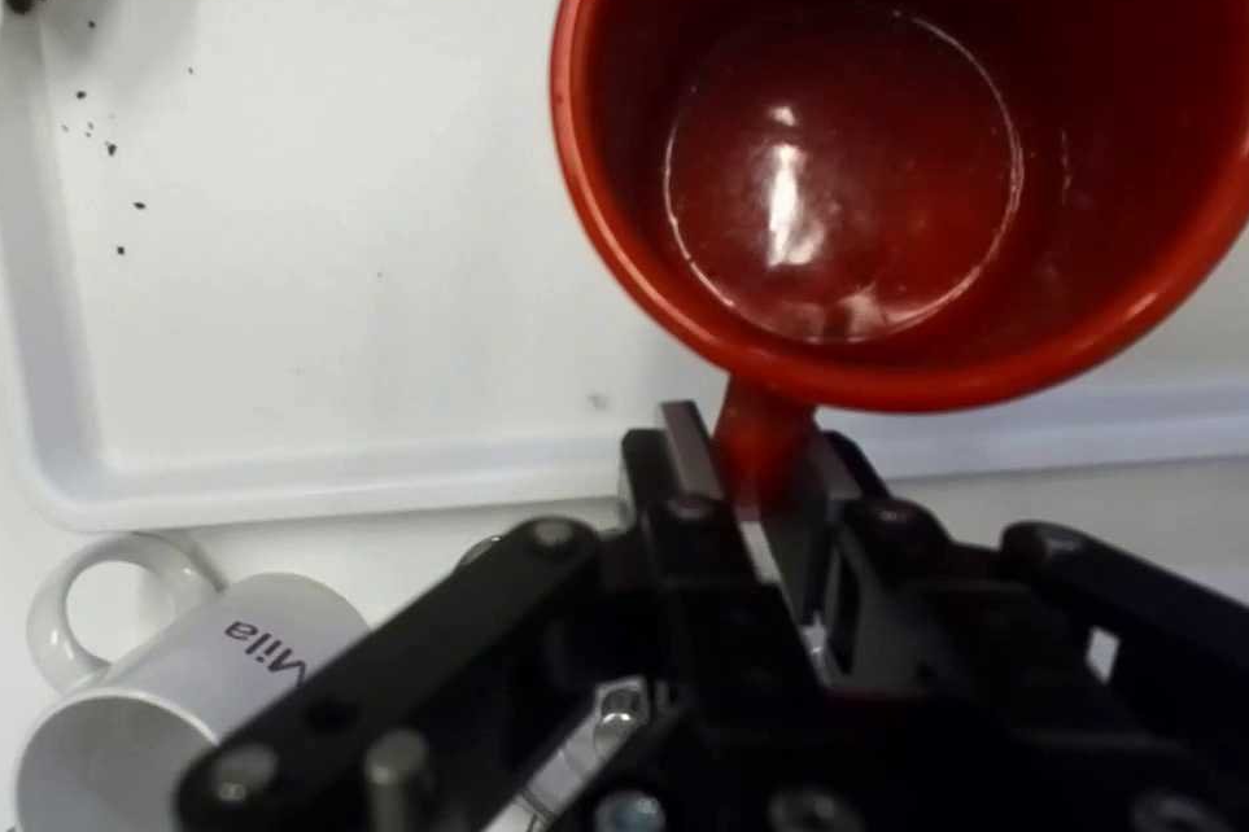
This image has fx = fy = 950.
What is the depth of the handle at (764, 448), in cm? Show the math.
Actual size: about 1.4 cm
Endpoints: (715, 432), (796, 459)
Size in the image = sqrt((796 - 715)^2 + (459 - 432)^2) = 85 px
Depth = focal length * actual size / size in the image = 950 * 1.4 / 85 = 15.6 cm
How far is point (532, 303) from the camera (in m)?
0.324
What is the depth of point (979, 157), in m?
0.169
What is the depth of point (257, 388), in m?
0.349
